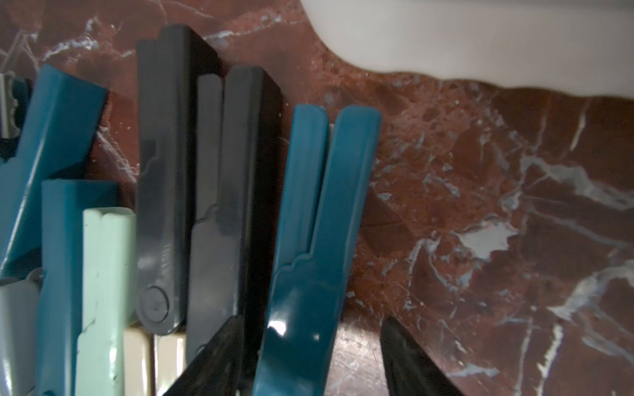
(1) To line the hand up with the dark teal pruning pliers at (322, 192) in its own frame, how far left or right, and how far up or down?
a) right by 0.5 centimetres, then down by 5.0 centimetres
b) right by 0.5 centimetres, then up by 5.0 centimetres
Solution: b
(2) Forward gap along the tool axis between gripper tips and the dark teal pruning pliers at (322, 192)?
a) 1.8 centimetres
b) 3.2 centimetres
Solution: a
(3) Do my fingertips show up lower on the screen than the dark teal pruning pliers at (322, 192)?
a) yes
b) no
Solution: a
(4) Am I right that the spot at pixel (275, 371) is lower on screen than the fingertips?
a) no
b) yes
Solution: b
